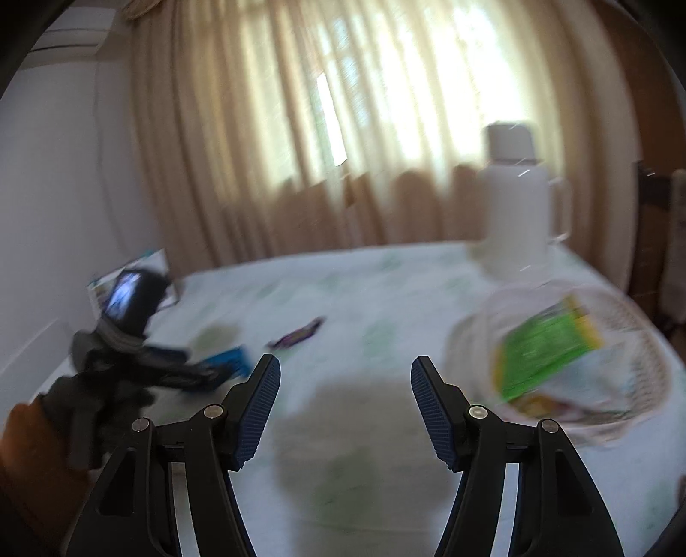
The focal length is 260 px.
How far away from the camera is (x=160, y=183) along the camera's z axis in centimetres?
102.2

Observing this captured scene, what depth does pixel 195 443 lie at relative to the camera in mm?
57

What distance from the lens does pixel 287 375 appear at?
28.5 cm

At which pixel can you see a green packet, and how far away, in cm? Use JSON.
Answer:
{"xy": [549, 347], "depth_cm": 13.4}

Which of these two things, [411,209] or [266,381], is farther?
[411,209]

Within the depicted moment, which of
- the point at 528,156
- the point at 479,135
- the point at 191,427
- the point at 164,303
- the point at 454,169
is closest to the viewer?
the point at 191,427

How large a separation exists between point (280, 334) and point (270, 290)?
0.175 meters

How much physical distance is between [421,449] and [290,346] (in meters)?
0.213

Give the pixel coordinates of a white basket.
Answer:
(656, 373)

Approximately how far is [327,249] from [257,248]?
299 millimetres

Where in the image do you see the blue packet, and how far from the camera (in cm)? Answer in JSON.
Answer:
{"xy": [232, 362], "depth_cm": 29.0}

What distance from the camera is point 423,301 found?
36.8 centimetres

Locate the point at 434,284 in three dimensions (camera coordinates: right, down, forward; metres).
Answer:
(0.146, -0.009, 0.406)

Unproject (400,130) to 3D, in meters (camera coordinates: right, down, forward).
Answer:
(0.197, -0.560, 0.790)

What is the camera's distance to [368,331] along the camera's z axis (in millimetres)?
333

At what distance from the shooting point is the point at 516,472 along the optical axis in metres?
0.125

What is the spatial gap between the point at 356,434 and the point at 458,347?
14.6 centimetres

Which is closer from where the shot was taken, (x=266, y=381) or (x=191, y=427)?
(x=191, y=427)

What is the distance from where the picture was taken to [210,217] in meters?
1.034

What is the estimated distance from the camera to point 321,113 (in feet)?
2.516
